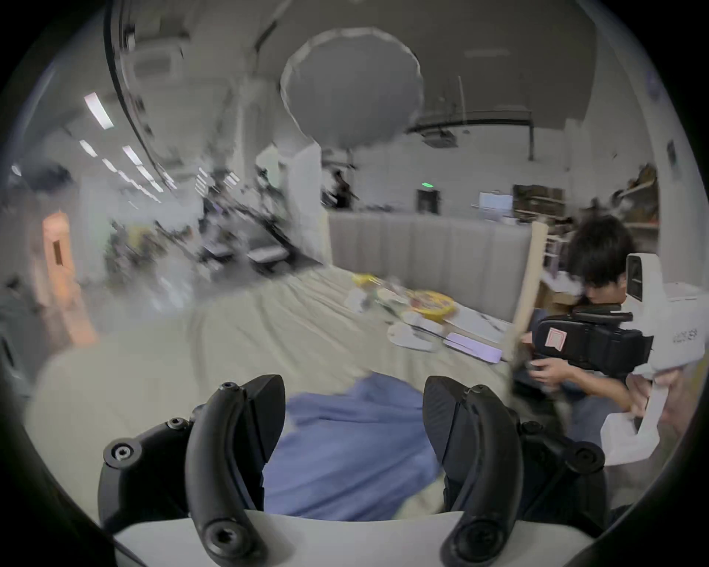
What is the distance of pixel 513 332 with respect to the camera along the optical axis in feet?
1.95

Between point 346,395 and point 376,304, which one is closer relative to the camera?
point 346,395

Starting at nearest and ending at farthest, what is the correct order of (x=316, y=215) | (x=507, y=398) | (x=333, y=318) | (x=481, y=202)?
(x=507, y=398), (x=333, y=318), (x=316, y=215), (x=481, y=202)

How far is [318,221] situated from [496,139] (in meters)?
5.72

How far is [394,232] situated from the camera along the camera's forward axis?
0.95m

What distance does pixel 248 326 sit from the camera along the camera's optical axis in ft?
2.27

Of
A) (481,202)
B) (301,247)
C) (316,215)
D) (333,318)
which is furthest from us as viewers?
(481,202)

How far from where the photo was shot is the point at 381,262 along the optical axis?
105.4cm

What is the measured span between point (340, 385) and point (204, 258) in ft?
12.64

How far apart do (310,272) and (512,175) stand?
631.8 centimetres

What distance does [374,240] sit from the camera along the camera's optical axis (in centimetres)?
104.7

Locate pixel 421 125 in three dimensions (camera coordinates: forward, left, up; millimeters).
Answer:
(5377, -2168, 5212)

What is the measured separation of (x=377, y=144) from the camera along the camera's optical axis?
3.977ft

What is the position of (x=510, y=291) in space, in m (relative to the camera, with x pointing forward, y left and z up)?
(0.637, -0.571, -0.024)

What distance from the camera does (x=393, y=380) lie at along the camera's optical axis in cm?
44.6

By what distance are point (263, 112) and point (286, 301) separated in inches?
258.09

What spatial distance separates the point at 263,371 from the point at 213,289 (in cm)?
255.3

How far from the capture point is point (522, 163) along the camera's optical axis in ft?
12.85

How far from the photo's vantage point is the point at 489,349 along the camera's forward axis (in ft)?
1.74

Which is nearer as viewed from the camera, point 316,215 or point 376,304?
point 376,304

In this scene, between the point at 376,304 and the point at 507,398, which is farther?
the point at 376,304

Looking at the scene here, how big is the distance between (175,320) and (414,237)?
1.12 metres

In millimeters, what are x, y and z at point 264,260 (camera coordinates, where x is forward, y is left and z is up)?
(2697, 1233, 324)
